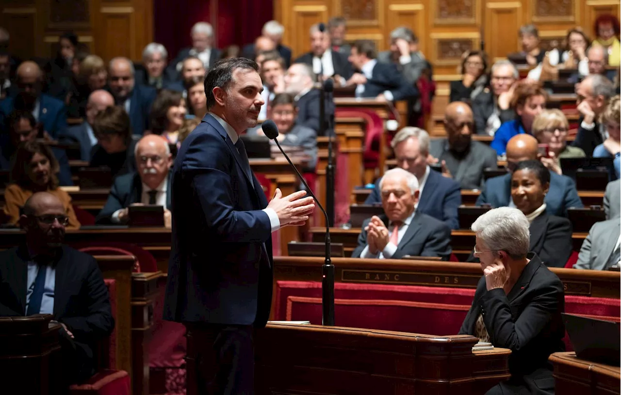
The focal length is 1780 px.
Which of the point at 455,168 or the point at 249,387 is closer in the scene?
the point at 249,387

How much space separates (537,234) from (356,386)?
2.77m

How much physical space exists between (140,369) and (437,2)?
46.3ft

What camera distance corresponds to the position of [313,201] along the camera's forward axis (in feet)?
15.7

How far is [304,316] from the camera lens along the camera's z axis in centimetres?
717

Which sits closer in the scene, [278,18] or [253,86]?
[253,86]

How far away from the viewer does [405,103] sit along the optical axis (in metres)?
17.2

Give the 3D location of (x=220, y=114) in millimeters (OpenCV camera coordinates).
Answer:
(-246, -228, 4891)

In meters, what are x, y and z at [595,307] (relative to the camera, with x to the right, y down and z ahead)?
(1.01, 0.39, 6.32)

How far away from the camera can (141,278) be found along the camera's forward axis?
7.39m

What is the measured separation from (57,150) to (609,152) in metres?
4.38

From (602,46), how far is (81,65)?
4.63m

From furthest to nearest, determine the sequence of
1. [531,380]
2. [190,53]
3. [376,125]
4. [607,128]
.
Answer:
[190,53] > [376,125] > [607,128] > [531,380]

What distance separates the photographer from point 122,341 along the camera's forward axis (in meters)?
7.35

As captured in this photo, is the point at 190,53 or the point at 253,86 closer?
the point at 253,86

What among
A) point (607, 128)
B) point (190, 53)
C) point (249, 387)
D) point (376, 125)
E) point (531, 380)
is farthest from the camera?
point (190, 53)

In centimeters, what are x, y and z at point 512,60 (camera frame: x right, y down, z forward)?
(210, -143, 1850)

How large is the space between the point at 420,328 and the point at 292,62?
1189 centimetres

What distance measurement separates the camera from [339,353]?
17.2 ft

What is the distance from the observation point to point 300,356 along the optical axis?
535 centimetres

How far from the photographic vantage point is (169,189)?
31.9ft

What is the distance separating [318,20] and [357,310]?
14.6 meters

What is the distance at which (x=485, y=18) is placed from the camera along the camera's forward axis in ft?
68.5
